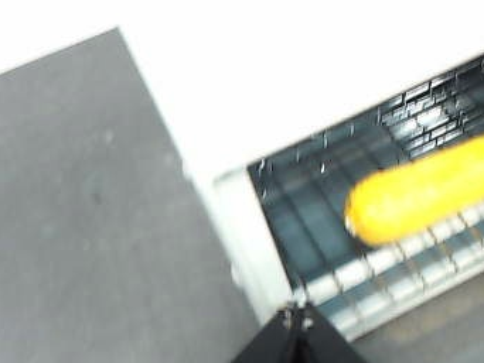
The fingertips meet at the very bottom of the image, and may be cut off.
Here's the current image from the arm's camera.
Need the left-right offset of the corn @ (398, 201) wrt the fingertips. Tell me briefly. 2.4 inches right or so.
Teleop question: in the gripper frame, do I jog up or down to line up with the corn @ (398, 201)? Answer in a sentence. It's down.
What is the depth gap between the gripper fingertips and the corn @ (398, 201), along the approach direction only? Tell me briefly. 10.5 inches.
